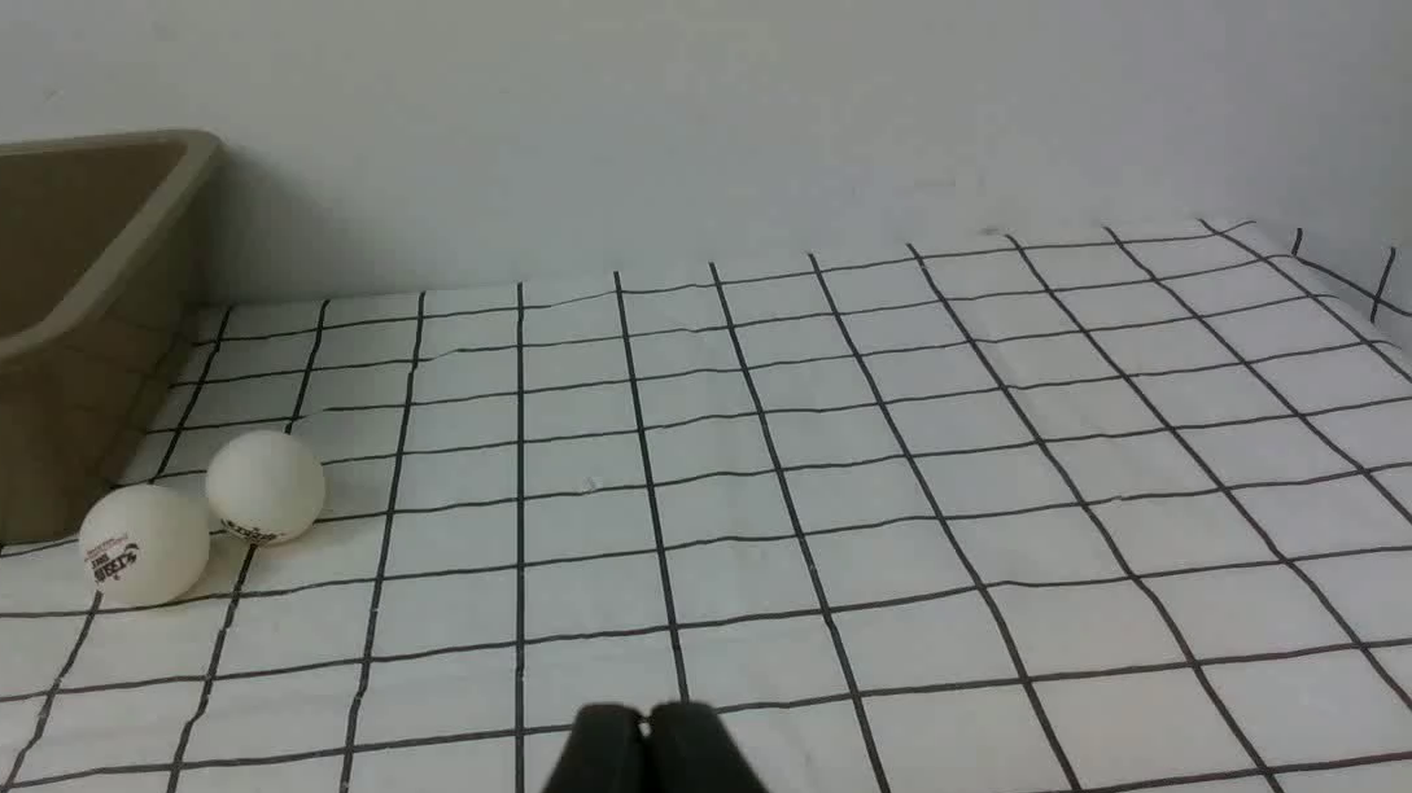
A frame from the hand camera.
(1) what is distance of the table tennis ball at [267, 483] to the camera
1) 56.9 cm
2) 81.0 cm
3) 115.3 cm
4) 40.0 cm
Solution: 4)
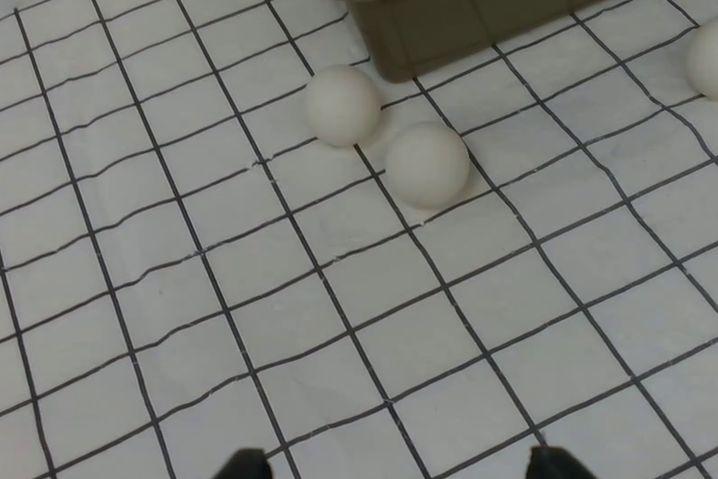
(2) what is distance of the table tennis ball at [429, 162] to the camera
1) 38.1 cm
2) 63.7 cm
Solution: 1)
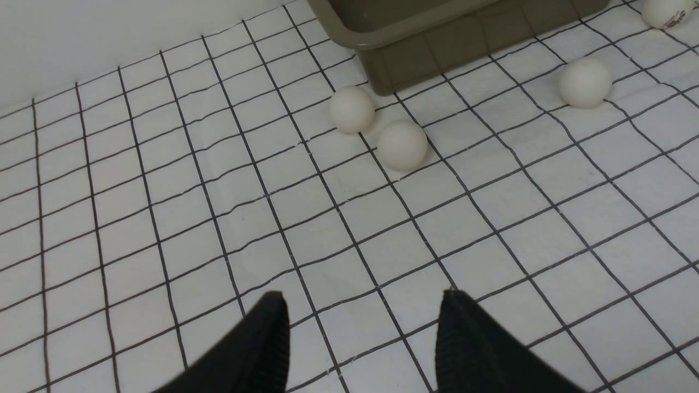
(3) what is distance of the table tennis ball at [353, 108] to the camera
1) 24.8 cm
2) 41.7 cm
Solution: 2)
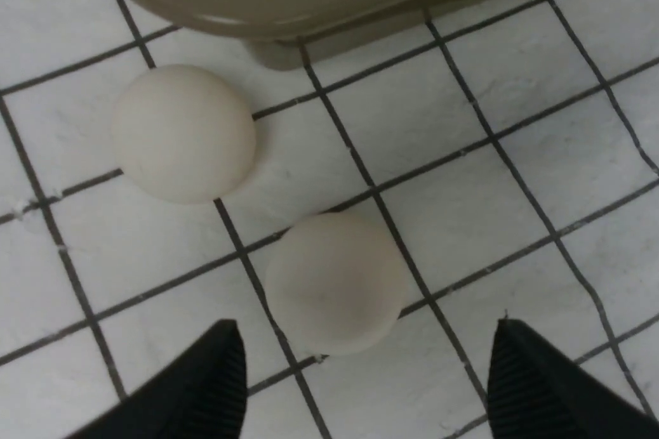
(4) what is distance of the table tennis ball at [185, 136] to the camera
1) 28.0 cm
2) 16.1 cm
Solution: 2)
